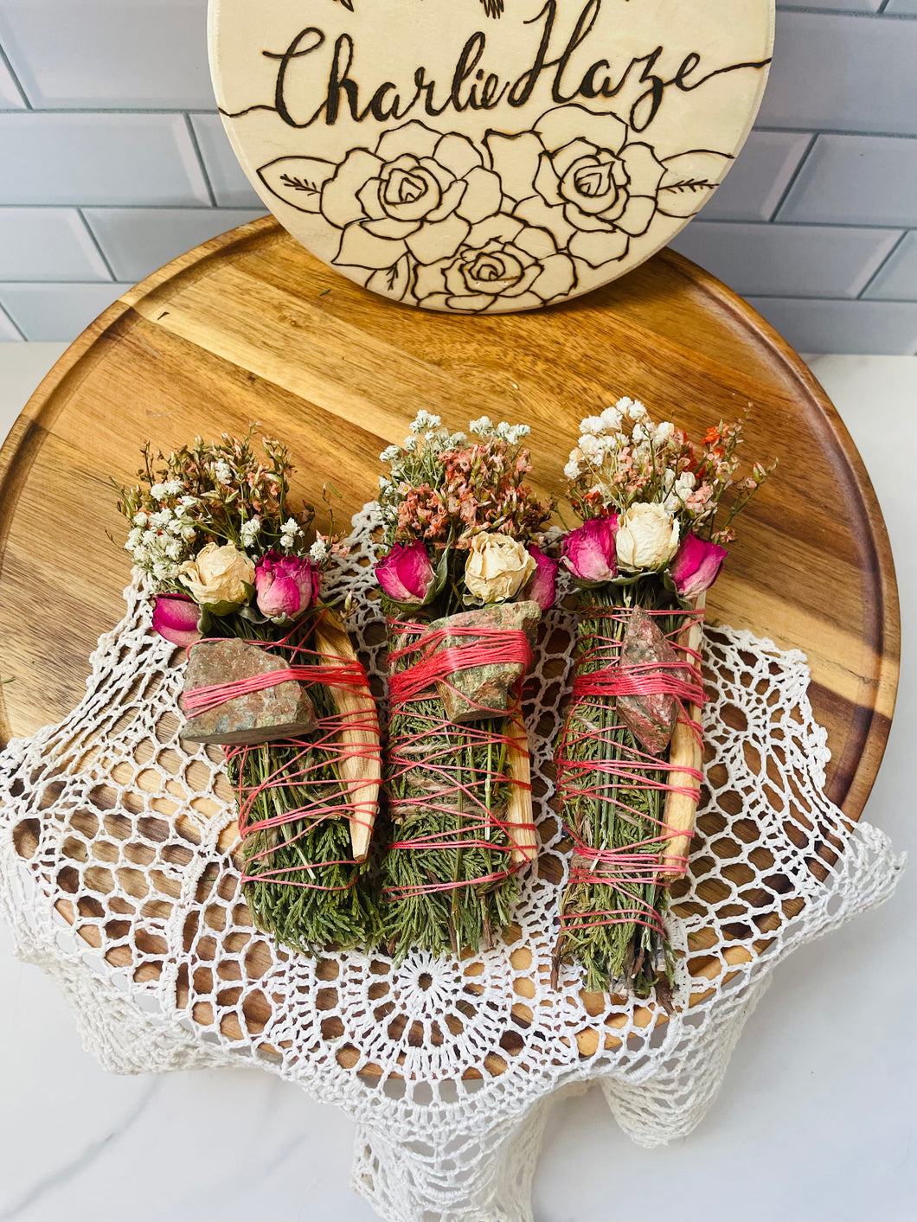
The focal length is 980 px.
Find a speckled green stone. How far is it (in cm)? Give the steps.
Position in the image: (251, 706)
Opposite edges: (187, 666), (311, 732)
Size in pixels = sqrt((311 - 187)^2 + (732 - 666)^2) = 140 px
Real size ≈ 4.4 cm
Depth = focal length * real size / size in pixels = 980 * 4.4 / 140 = 30.8 cm
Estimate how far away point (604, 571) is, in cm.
31.8
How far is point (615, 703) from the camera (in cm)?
32.2
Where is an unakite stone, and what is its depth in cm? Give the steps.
Position in the image: (654, 704)
Opposite edges: (638, 607), (654, 754)
Size in pixels = sqrt((654 - 638)^2 + (754 - 607)^2) = 148 px
Real size ≈ 4.8 cm
Depth = focal length * real size / size in pixels = 980 * 4.8 / 148 = 31.8 cm
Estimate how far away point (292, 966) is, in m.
0.32
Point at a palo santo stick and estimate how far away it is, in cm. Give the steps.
Position in the image: (683, 778)
Opposite edges: (671, 881), (698, 595)
Size in pixels = sqrt((698 - 671)^2 + (881 - 595)^2) = 287 px
Real size ≈ 9.4 cm
Depth = focal length * real size / size in pixels = 980 * 9.4 / 287 = 32.1 cm
